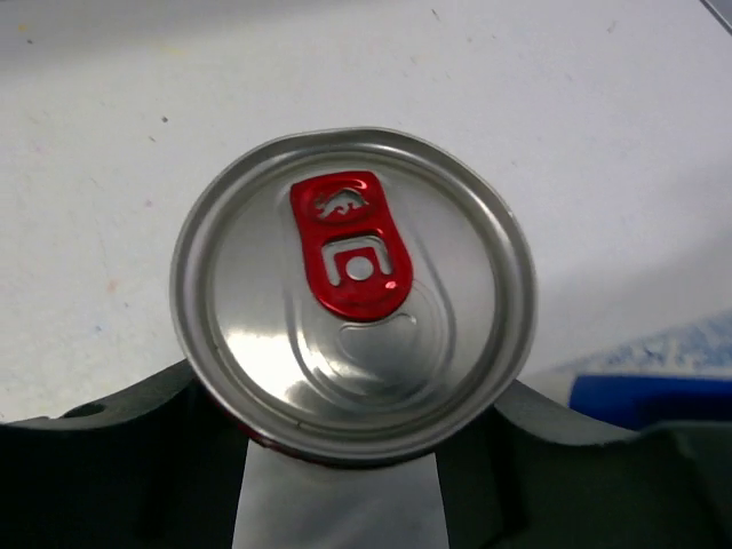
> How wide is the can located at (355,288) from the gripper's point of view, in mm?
75 millimetres
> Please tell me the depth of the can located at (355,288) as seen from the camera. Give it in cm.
8.9 centimetres
